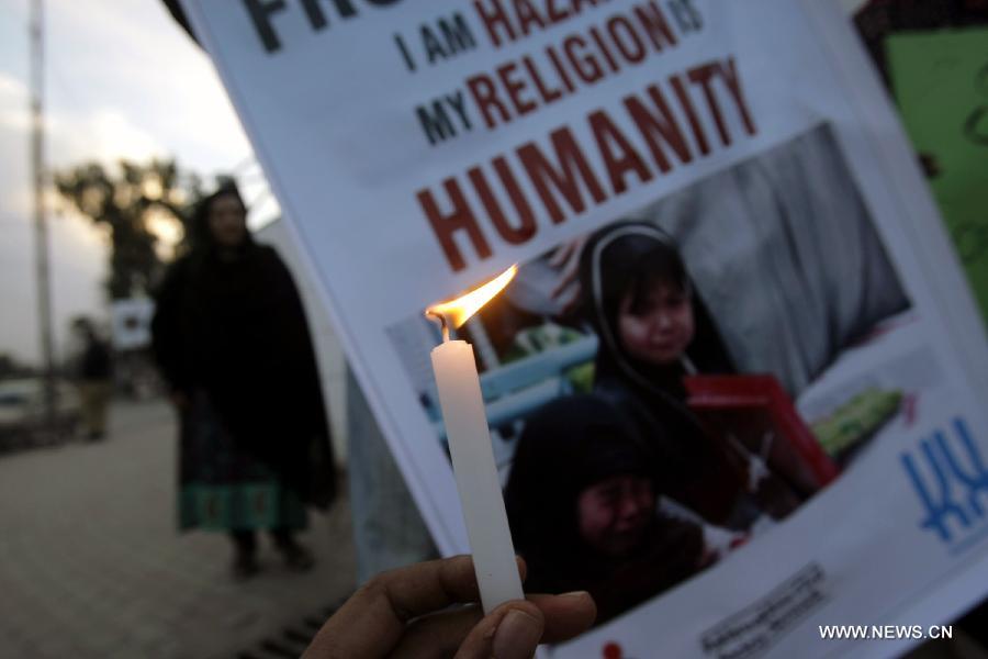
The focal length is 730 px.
is the point at (811, 222) behind the woman in black headscarf at (240, 387) depth-wise
No.
Guess how far the point at (790, 215) is from the lens. Round it. Write numbers in words.
One hundred eighty-four centimetres.
Need depth of the point at (646, 183) from the camera. Round it. Write numbers in words.
One hundred seventy-four centimetres.
